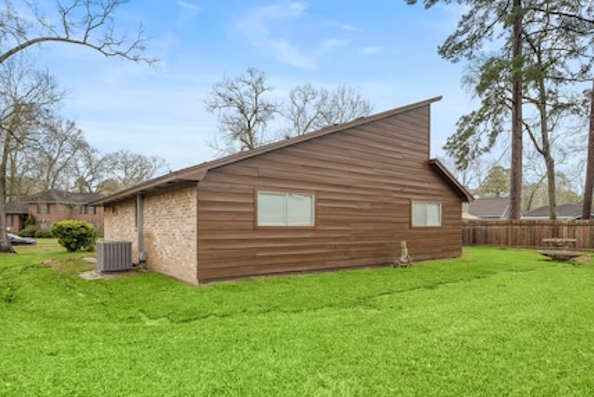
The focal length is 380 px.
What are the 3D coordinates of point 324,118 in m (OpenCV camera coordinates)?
(2.33, -6.36, 30.68)

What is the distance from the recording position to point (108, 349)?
445 centimetres

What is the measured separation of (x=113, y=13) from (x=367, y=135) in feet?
38.3

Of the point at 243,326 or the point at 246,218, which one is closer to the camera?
the point at 243,326

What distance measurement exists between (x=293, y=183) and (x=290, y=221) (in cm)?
96

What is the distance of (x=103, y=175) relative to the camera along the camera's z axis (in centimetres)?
4290

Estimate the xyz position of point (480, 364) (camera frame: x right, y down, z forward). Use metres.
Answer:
(1.82, 1.63, 3.54)

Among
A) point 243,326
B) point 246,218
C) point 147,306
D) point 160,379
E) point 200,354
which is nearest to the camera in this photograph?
point 160,379

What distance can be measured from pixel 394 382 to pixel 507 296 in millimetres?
4620

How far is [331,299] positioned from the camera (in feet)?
22.7

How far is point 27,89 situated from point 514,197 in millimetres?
24710

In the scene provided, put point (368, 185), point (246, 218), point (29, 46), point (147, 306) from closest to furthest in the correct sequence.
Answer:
point (147, 306)
point (246, 218)
point (368, 185)
point (29, 46)

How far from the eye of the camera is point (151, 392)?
324 cm

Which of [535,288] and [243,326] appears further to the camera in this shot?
[535,288]

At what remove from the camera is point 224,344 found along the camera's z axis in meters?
4.45

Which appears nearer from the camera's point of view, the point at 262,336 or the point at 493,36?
the point at 262,336

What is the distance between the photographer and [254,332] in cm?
492

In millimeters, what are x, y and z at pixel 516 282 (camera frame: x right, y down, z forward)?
(5036, 1918, 8210)

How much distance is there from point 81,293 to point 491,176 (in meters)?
45.3

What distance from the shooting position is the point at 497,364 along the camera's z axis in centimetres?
353

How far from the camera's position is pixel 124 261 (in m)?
10.7

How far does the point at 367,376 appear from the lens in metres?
3.37

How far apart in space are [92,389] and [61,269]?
9025 mm
